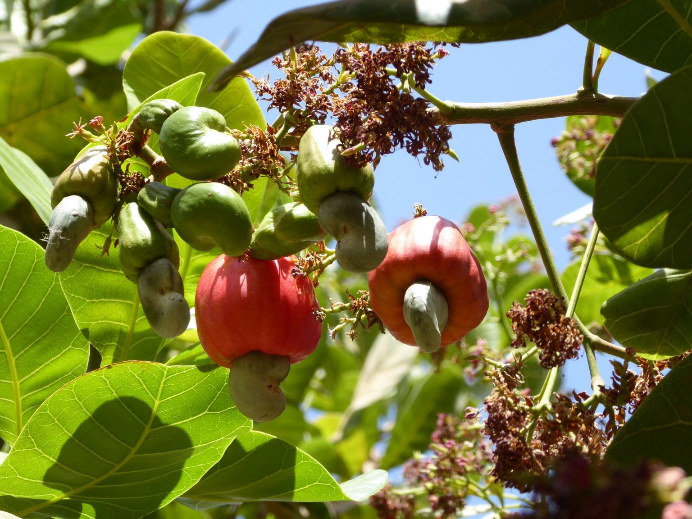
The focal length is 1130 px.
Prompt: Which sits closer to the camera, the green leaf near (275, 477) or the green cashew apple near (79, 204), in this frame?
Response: The green cashew apple

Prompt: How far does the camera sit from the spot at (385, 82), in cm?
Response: 41.0 cm

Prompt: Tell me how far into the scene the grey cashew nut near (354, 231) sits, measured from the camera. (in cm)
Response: 39.5 cm

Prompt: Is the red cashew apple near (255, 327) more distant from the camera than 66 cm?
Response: No

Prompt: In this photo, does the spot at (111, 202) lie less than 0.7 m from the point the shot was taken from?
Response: Yes

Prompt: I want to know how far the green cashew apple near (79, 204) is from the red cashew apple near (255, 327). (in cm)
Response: 8.8 cm

